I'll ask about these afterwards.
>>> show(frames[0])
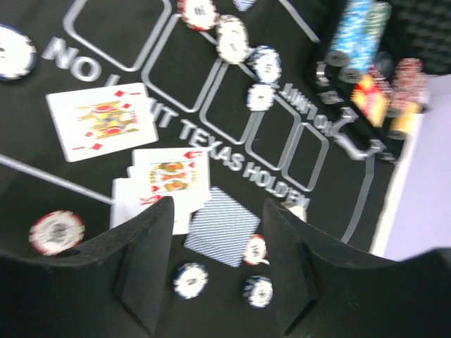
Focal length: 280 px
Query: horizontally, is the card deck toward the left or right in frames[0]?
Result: left
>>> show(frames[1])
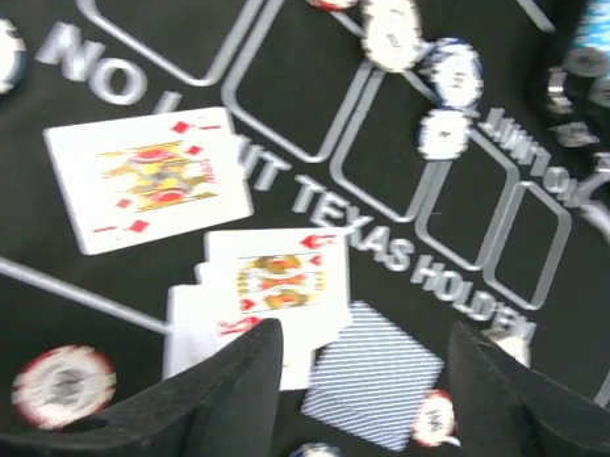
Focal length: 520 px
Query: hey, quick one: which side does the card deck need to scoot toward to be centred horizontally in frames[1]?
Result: right
